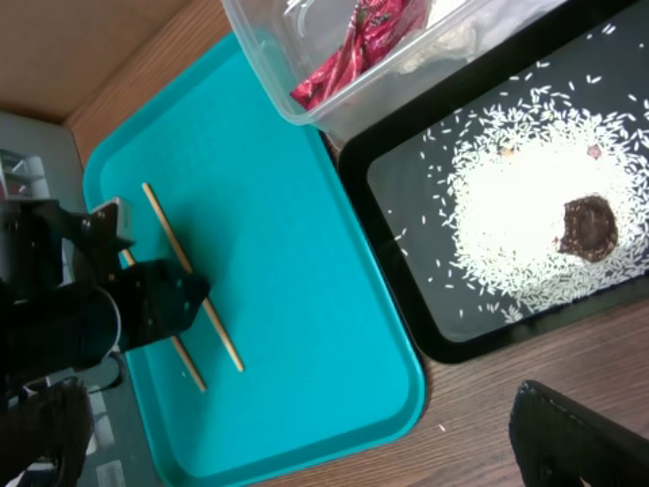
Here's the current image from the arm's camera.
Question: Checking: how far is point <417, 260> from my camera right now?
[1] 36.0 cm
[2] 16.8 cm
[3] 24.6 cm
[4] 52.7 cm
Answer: 1

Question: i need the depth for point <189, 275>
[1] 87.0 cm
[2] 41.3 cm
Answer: 2

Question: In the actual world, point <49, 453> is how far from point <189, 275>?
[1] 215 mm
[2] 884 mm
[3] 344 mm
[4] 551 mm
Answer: 3

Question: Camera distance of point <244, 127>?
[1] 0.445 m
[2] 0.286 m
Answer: 1

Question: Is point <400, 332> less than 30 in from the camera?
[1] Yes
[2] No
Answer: 1

